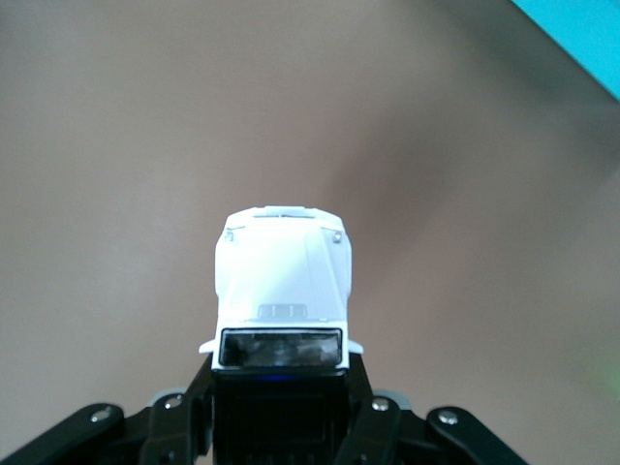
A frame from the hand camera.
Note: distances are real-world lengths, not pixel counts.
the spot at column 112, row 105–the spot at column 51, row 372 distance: 11.7 in.
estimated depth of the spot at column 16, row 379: 16.0 in.
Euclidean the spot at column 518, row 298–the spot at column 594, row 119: 8.8 in.
